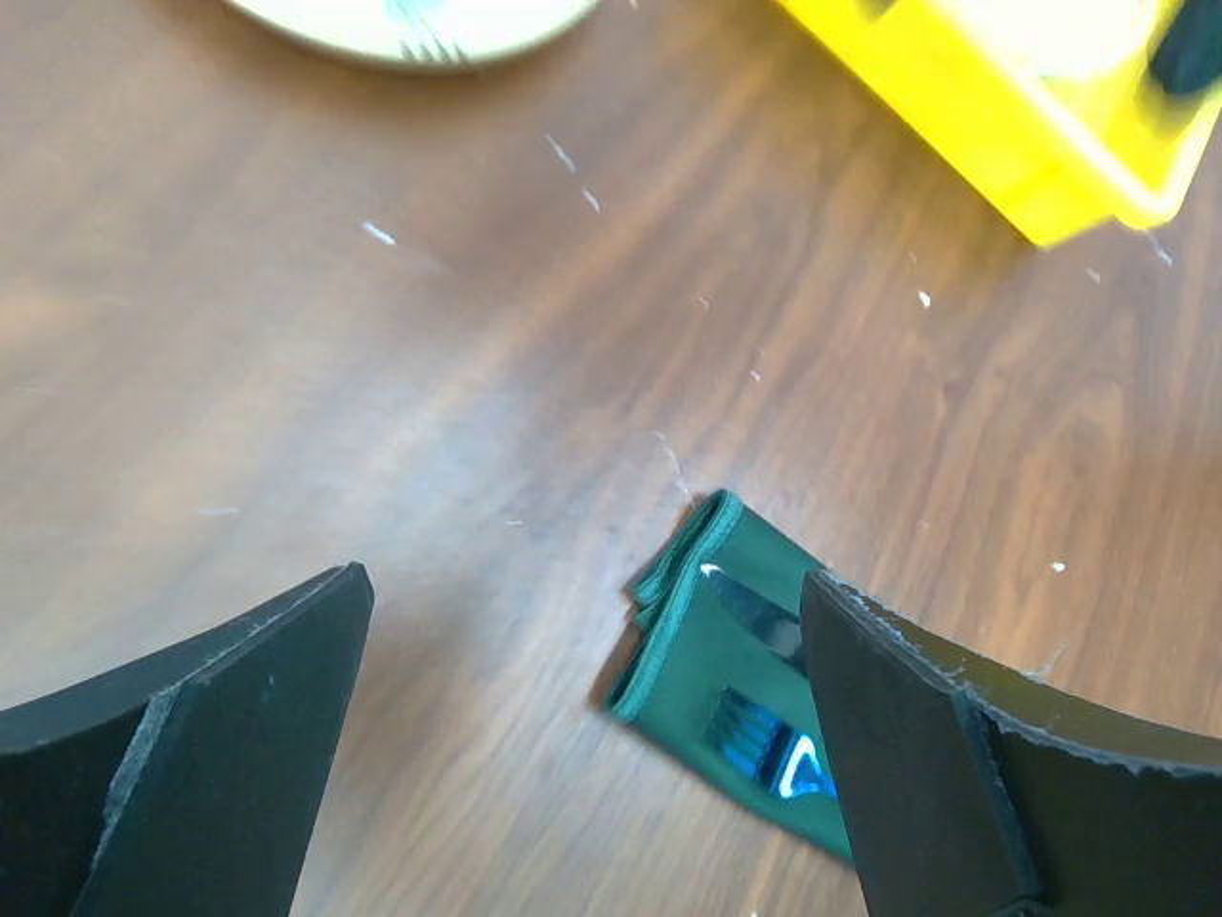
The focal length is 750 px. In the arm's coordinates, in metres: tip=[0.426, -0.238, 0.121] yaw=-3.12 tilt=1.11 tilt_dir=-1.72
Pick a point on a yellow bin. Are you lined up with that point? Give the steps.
Yellow bin: at (1062, 153)
Where the gripper would land if lowered straight down: (487, 611)
Offset right in the image ≈ 0.234 m
Offset up in the image ≈ 0.197 m
Image right, in the arm's axes = (cos(yaw), sin(yaw)) = (cos(-3.12), sin(-3.12)) = (-1.000, -0.022)
Image up, in the arm's axes = (-sin(yaw), cos(yaw)) = (0.022, -1.000)
Move = offset right × image right + offset up × image up = 0.234 × (-1.000, -0.022) + 0.197 × (0.022, -1.000) = (-0.230, -0.202) m
Target = tip + move = (0.426, -0.238) + (-0.230, -0.202) = (0.196, -0.440) m
Distance to move = √((-0.230)² + (-0.202)²) = 0.306 m
Lined up (within 0.02 m)? 0.306 ≥ 0.02, so no
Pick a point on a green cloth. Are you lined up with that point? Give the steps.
Green cloth: at (694, 654)
Where the gripper would land if lowered straight down: (487, 611)
Offset right in the image ≈ 0.071 m
Offset up in the image ≈ -0.015 m
Image right, in the arm's axes = (cos(yaw), sin(yaw)) = (cos(-3.12), sin(-3.12)) = (-1.000, -0.022)
Image up, in the arm's axes = (-sin(yaw), cos(yaw)) = (0.022, -1.000)
Move = offset right × image right + offset up × image up = 0.071 × (-1.000, -0.022) + (-0.015) × (0.022, -1.000) = (-0.071, 0.013) m
Target = tip + move = (0.426, -0.238) + (-0.071, 0.013) = (0.355, -0.225) m
Distance to move = √((-0.071)² + 0.013²) = 0.072 m
Lined up (within 0.02 m)? 0.072 ≥ 0.02, so no
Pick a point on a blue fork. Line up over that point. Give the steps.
Blue fork: at (766, 749)
Where the gripper would land if lowered straight down: (487, 611)
Offset right in the image ≈ 0.099 m
Offset up in the image ≈ -0.048 m
Image right, in the arm's axes = (cos(yaw), sin(yaw)) = (cos(-3.12), sin(-3.12)) = (-1.000, -0.022)
Image up, in the arm's axes = (-sin(yaw), cos(yaw)) = (0.022, -1.000)
Move = offset right × image right + offset up × image up = 0.099 × (-1.000, -0.022) + (-0.048) × (0.022, -1.000) = (-0.100, 0.046) m
Target = tip + move = (0.426, -0.238) + (-0.100, 0.046) = (0.326, -0.192) m
Distance to move = √((-0.100)² + 0.046²) = 0.110 m
Lined up to begin with (within 0.02 m)? 0.110 ≥ 0.02, so no
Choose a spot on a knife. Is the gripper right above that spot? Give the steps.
Knife: at (774, 625)
Where the gripper would land if lowered straight down: (487, 611)
Offset right in the image ≈ 0.104 m
Offset up in the image ≈ -0.004 m
Image right, in the arm's axes = (cos(yaw), sin(yaw)) = (cos(-3.12), sin(-3.12)) = (-1.000, -0.022)
Image up, in the arm's axes = (-sin(yaw), cos(yaw)) = (0.022, -1.000)
Move = offset right × image right + offset up × image up = 0.104 × (-1.000, -0.022) + (-0.004) × (0.022, -1.000) = (-0.104, 0.002) m
Target = tip + move = (0.426, -0.238) + (-0.104, 0.002) = (0.322, -0.236) m
Distance to move = √((-0.104)² + 0.002²) = 0.104 m
Lined up (within 0.02 m)? 0.104 ≥ 0.02, so no
